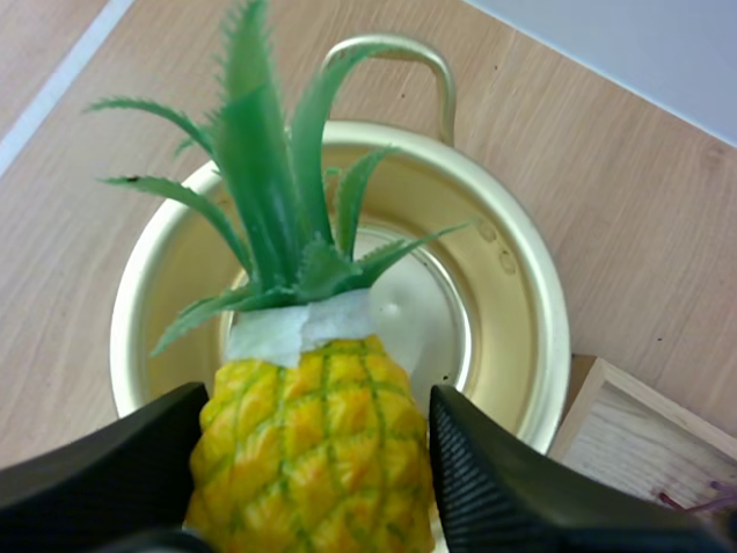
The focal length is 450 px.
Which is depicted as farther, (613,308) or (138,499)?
(613,308)

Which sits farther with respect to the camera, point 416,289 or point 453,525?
point 416,289

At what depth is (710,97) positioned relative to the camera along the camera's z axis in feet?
0.81

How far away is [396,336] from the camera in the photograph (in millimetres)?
226

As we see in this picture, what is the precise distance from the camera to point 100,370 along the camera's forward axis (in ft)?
0.75

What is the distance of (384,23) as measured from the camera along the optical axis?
258 millimetres

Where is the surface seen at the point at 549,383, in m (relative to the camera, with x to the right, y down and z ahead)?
(0.064, 0.037, 0.156)

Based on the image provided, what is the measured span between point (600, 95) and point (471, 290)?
141 mm

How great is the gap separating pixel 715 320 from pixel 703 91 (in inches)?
5.04

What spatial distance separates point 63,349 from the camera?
0.751ft

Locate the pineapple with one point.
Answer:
(311, 452)

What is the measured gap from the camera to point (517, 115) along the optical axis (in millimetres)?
250

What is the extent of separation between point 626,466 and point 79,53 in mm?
364

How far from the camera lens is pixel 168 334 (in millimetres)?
170

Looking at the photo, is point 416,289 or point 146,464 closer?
point 146,464

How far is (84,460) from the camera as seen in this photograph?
0.07 meters

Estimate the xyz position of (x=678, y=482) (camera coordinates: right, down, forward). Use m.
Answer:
(0.148, 0.099, 0.211)

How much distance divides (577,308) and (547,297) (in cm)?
8.6

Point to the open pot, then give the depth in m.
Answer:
(524, 300), 0.170 m
